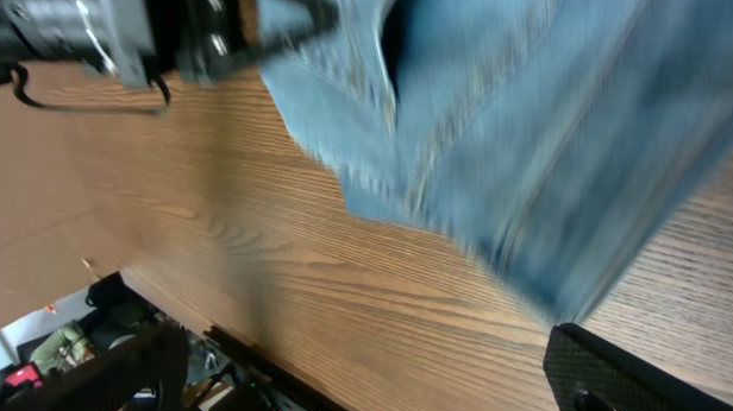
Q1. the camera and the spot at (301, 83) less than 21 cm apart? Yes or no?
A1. no

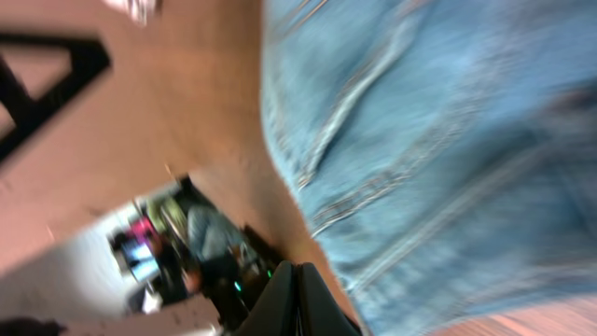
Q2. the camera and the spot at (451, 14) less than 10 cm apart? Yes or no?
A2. no

